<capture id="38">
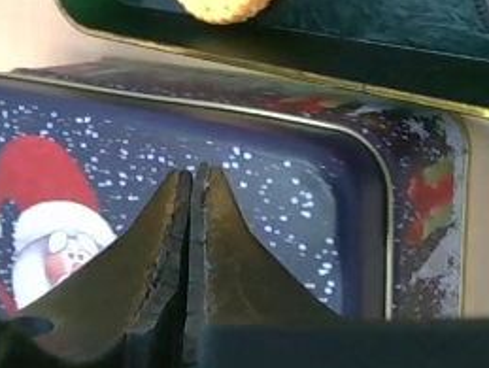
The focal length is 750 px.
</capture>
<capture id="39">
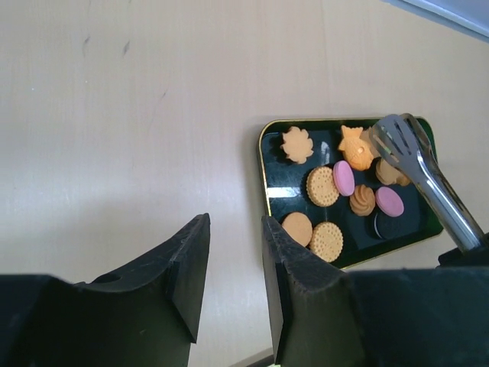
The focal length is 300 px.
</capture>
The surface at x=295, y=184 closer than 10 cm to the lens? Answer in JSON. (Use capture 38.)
{"result": false}
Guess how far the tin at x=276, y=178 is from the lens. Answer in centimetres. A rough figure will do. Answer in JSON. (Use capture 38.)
{"result_cm": 18}
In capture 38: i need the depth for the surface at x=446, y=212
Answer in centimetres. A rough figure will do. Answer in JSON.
{"result_cm": 20}
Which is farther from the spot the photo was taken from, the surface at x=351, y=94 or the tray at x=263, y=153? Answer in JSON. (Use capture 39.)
{"result": "surface at x=351, y=94"}
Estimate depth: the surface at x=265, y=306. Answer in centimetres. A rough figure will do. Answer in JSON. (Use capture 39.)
{"result_cm": 32}
